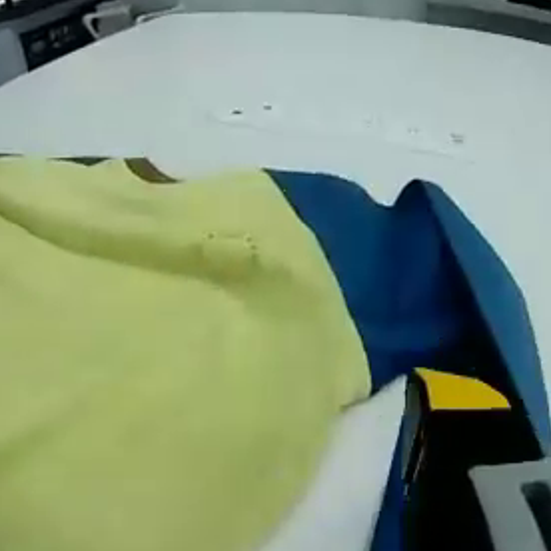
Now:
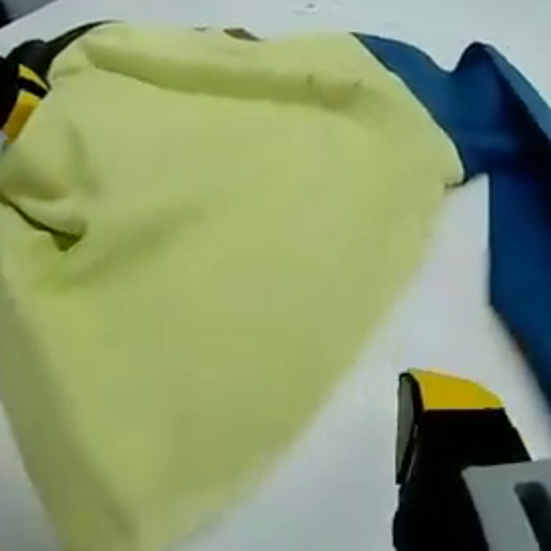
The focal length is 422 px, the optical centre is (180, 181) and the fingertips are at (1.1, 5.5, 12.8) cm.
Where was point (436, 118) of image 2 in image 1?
[348, 302]
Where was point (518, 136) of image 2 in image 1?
[450, 321]
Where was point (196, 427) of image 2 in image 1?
out of view
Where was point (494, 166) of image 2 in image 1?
[413, 365]
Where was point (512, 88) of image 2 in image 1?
[451, 247]
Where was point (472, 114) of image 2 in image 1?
[398, 286]
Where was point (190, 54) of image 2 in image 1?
[79, 207]
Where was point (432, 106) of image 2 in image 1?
[346, 282]
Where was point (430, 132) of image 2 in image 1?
[337, 324]
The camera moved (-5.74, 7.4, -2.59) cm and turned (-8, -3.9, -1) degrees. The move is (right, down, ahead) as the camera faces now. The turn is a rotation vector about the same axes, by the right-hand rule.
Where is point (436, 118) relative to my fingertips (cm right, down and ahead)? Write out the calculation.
Match in image 1: (348, 302)
Lens distortion: too large to triangulate
Depth by eye ~ 22.3 cm
Right of the camera ~ 15.7 cm
Down from the camera ~ -3.8 cm
Offset = (right, down, depth) - fingertips = (15.7, -3.8, 22.3) - (1.1, 5.5, 12.8) = (14.6, -9.3, 9.5) cm
Is that point where the fingertips would close? no
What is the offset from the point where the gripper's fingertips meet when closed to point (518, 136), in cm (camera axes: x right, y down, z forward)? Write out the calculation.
Match in image 1: (450, 321)
Lens distortion: too large to triangulate
Depth by eye ~ 18.7 cm
Right of the camera ~ 19.7 cm
Down from the camera ~ -2.6 cm
Offset = (right, down, depth) - fingertips = (19.7, -2.6, 18.7) - (1.1, 5.5, 12.8) = (18.6, -8.1, 5.9) cm
Is that point where the fingertips would close? no
